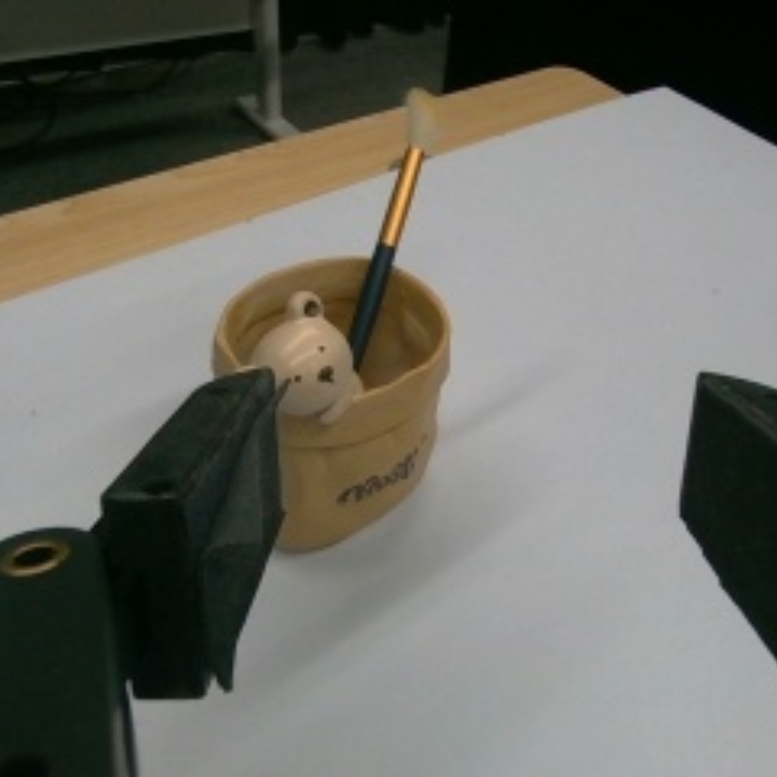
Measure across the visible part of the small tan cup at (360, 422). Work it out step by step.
Actual span ≈ 9.4 cm
Edges: (302, 265), (392, 508)
Apparent span = √((392 − 302)² + (508 − 265)²) = 259 px
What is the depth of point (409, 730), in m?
0.222
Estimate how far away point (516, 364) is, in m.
0.340
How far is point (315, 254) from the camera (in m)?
0.379
